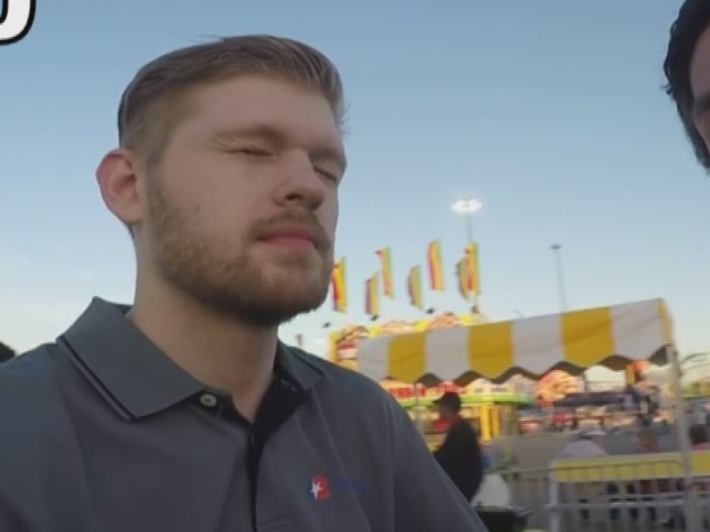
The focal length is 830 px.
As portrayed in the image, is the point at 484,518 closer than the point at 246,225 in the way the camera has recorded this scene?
No

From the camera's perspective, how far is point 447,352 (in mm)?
8072

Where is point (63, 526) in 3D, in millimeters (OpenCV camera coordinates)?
(-384, 345, 1113)

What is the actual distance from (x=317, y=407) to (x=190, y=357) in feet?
0.96

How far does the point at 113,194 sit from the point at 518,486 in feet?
29.3

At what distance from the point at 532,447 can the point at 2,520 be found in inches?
624

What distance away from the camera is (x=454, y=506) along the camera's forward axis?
1.71m

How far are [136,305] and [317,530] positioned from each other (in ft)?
1.61

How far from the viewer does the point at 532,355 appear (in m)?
7.52

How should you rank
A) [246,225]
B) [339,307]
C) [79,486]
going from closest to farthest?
[79,486], [246,225], [339,307]

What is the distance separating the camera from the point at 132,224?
1.50m

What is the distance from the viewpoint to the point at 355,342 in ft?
112

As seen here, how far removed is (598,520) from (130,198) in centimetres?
694

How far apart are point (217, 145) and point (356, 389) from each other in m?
0.59

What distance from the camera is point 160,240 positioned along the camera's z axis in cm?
140

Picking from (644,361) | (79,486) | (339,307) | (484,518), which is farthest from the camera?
(339,307)

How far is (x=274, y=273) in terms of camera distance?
135cm

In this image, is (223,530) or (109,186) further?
(109,186)

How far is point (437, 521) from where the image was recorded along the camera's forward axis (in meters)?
1.67

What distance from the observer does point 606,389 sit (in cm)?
3049

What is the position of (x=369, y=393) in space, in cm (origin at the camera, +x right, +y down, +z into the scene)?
(3, 26, 171)

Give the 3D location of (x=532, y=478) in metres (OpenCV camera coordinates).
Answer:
(2.17, 2.60, 10.06)

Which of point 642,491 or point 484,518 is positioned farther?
point 642,491
